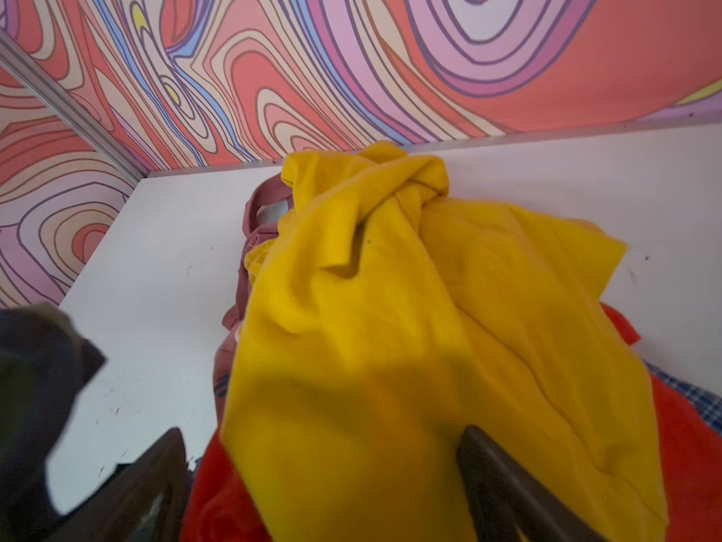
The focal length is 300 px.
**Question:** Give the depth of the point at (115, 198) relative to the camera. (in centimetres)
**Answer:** 64 centimetres

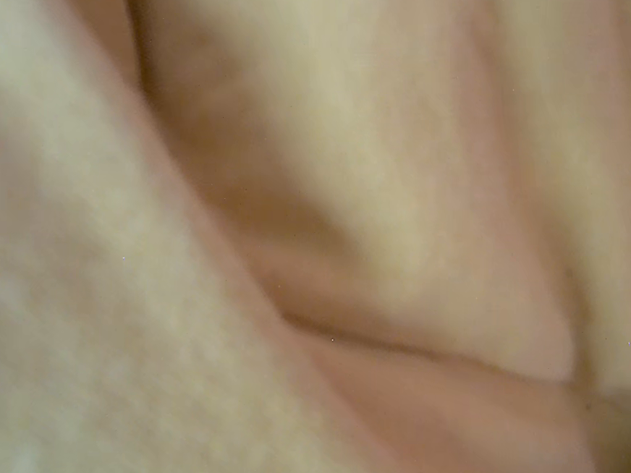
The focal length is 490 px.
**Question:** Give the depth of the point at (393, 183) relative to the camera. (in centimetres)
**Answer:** 5 centimetres

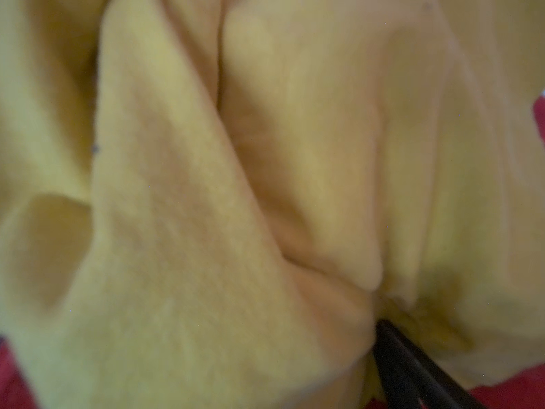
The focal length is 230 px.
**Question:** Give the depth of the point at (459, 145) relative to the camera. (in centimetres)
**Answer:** 7 centimetres

